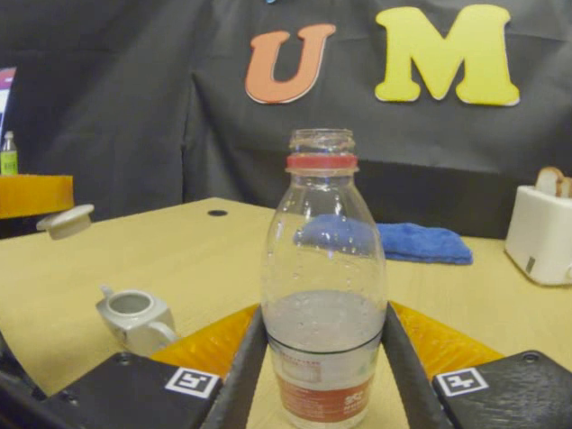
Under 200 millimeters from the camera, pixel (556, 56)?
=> No
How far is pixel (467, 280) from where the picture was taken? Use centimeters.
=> Around 38.4 centimeters
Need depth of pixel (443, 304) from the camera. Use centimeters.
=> Around 32.9 centimeters
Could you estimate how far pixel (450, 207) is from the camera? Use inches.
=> Around 22.5 inches
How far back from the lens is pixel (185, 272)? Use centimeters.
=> Around 42.2 centimeters
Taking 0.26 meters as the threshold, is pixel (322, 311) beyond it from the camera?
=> No
